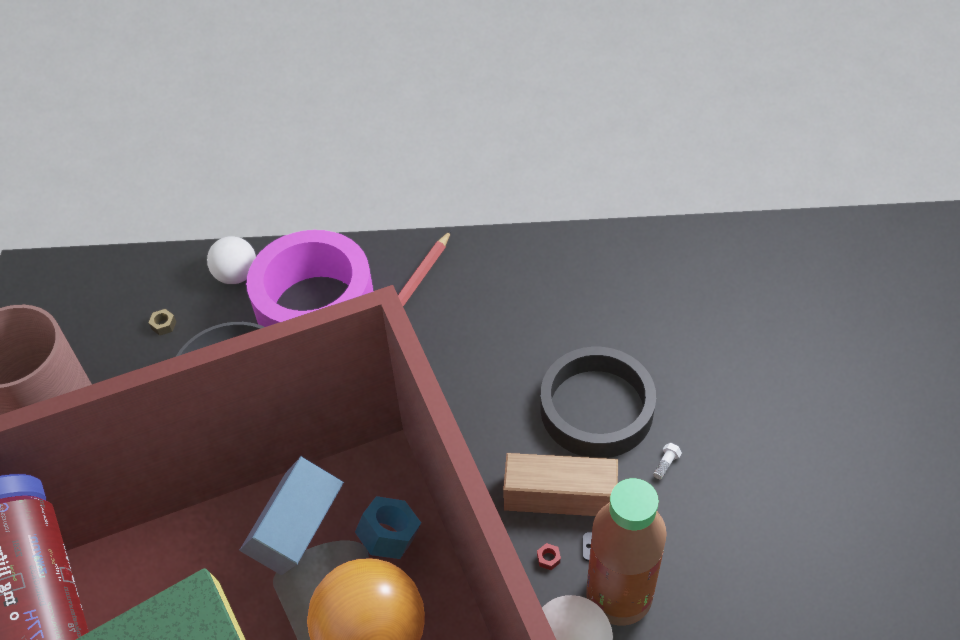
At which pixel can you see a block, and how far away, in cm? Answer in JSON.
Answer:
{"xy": [558, 484], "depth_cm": 83.7}

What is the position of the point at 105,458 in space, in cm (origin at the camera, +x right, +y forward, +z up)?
(-26.4, 78.7, -9.8)

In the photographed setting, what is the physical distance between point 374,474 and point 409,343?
172 mm

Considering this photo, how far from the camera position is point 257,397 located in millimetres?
802

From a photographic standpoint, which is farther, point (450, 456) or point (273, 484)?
point (273, 484)

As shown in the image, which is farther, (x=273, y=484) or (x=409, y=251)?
(x=409, y=251)

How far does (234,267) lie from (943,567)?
0.623 metres

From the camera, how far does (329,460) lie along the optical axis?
2.934ft

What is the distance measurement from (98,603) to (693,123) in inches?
65.23

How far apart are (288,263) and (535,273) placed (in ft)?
0.722

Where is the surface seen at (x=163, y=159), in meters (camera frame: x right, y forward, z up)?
(-0.622, 2.196, 0.315)

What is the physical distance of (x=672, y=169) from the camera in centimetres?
213.1

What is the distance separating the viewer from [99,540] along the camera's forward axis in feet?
2.819

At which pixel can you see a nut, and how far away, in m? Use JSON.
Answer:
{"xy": [392, 518], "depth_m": 0.824}

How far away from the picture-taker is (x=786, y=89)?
2.253 metres

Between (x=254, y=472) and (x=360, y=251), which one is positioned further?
(x=360, y=251)

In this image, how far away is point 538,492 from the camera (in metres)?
0.836

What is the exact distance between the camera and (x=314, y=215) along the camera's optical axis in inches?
82.37

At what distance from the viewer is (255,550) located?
74.1 centimetres
